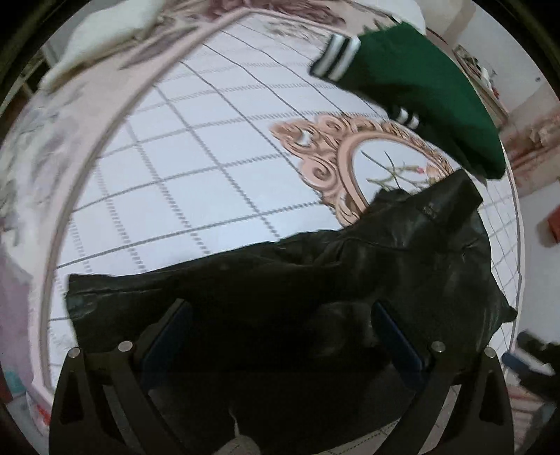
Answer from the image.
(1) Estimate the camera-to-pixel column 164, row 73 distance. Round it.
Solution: approx. 23 cm
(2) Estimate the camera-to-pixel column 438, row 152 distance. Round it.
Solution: approx. 29 cm
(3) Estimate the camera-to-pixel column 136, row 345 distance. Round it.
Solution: approx. 6 cm
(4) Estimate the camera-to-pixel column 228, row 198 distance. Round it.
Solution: approx. 20 cm
